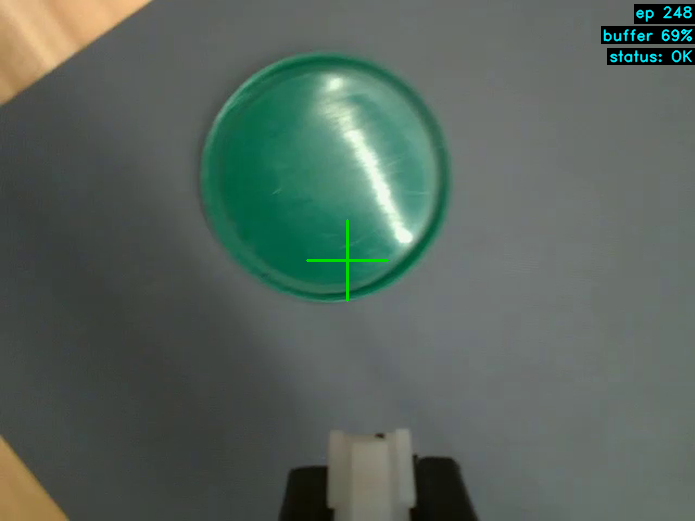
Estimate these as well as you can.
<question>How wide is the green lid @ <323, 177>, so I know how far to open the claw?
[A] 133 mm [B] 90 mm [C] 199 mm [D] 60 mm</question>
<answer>[B]</answer>
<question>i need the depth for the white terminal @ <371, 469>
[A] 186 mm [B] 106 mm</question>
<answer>[B]</answer>
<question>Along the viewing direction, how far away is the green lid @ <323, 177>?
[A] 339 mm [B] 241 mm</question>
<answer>[B]</answer>
